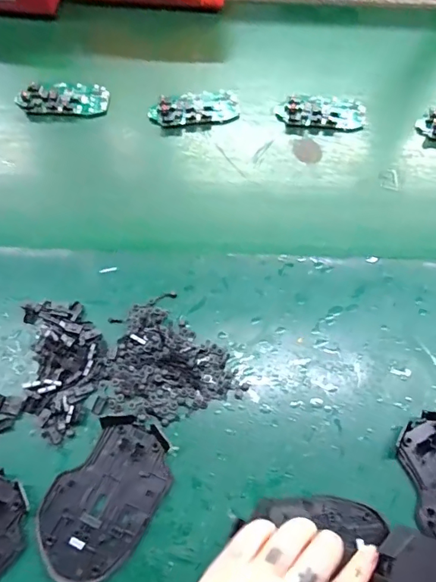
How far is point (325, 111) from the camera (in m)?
0.503
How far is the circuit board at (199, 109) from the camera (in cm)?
50.3
